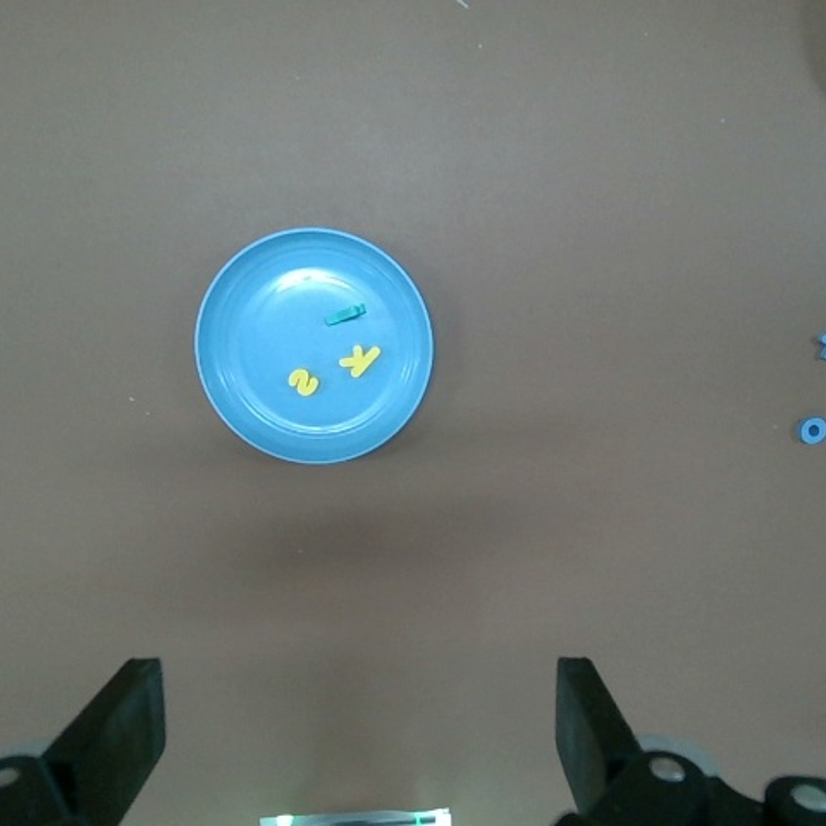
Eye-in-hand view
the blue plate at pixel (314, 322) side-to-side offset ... 6.7 cm to the left
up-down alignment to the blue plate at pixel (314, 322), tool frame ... 11.0 cm up
